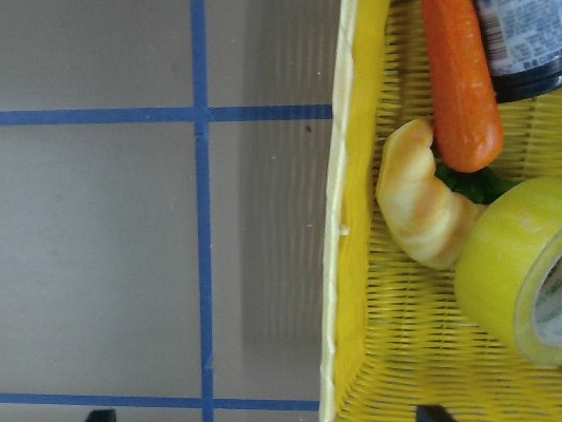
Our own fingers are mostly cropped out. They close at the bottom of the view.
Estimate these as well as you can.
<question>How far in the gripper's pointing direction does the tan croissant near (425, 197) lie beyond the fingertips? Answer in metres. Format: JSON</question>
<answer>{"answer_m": 0.166}</answer>
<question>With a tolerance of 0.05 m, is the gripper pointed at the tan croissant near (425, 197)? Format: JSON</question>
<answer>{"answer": false}</answer>
